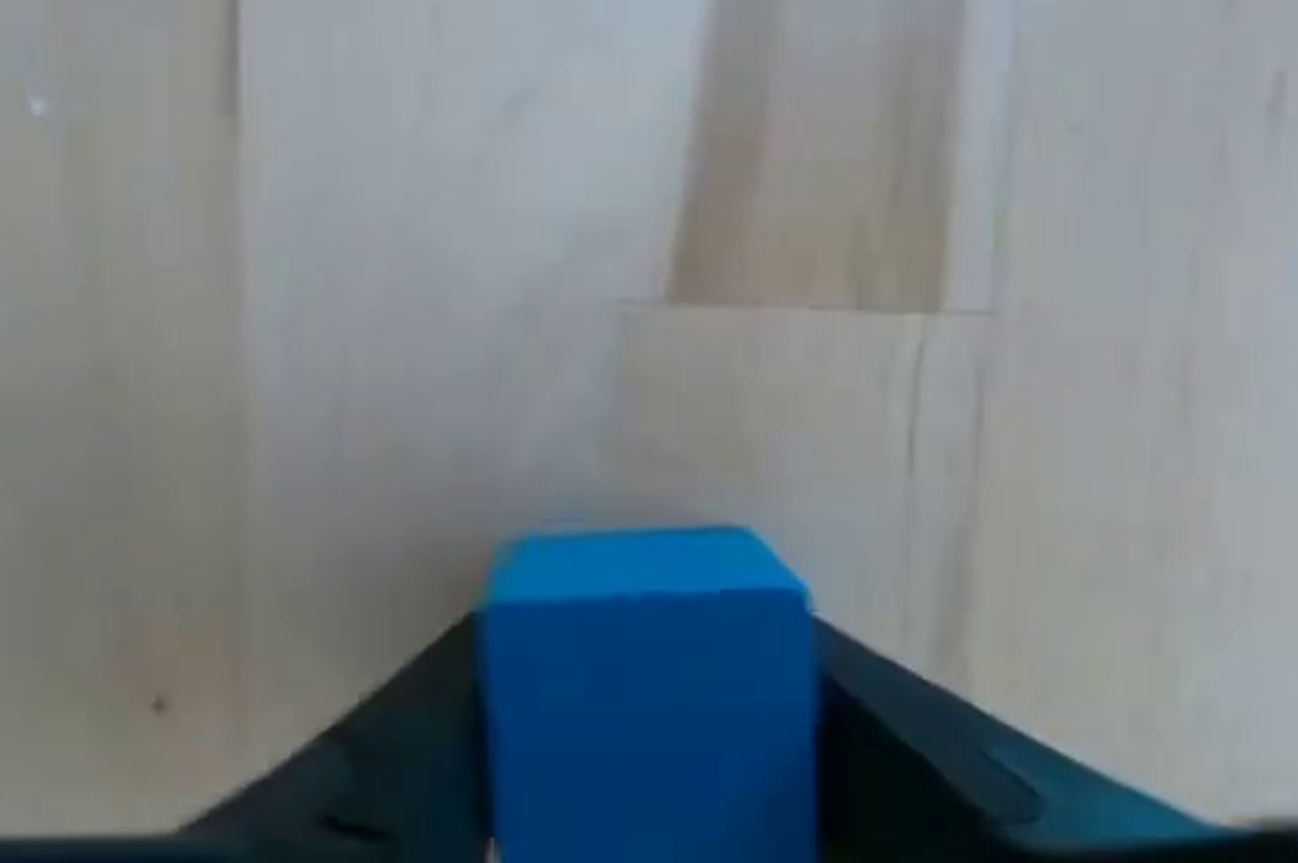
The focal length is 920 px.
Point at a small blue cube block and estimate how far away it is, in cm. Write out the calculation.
Pixel: (647, 633)
Edge pixels: (489, 722), (816, 707)
Size in pixels = √((816 - 489)² + (722 - 707)²) = 327 px
Actual size ≈ 2.8 cm
Depth = focal length · actual size / size in pixels = 920 · 2.8 / 327 = 7.9 cm
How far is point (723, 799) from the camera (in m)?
0.080
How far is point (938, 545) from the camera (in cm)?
10.6
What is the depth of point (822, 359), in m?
0.104
